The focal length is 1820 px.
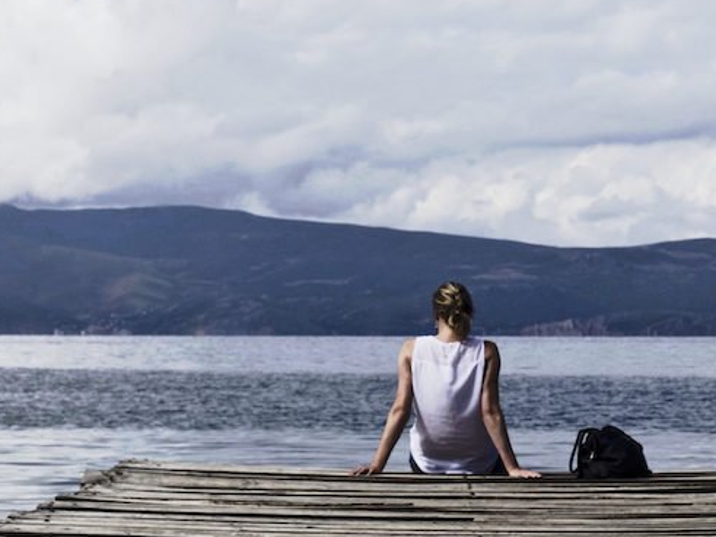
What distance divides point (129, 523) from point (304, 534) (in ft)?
4.23

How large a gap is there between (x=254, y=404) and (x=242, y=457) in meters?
31.5

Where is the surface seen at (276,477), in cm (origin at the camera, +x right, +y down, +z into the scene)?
(-69, 176, 1531)

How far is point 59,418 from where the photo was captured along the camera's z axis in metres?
62.7

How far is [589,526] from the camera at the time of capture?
12.4 meters

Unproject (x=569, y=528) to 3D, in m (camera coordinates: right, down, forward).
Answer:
(1.43, 1.76, 12.18)

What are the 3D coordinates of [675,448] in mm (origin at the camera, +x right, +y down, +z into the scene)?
(7948, 4501, 44955)

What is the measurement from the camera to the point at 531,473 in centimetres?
1505

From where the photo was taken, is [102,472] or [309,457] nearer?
[102,472]

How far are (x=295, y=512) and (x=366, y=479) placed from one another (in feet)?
6.18

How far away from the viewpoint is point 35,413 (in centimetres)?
6568

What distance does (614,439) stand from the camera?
1532 centimetres

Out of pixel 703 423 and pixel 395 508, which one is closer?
pixel 395 508

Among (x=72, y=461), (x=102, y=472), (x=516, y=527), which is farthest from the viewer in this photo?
(x=72, y=461)

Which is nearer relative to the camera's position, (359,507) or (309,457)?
(359,507)

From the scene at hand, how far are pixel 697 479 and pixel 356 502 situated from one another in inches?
126

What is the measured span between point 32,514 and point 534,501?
147 inches

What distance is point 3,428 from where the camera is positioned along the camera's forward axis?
5580 centimetres

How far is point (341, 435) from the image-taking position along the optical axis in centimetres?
5265

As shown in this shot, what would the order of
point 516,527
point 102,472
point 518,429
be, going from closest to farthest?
point 516,527
point 102,472
point 518,429

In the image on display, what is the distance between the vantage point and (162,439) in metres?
50.1

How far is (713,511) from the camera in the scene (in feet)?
43.0

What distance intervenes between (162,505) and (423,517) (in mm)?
2058
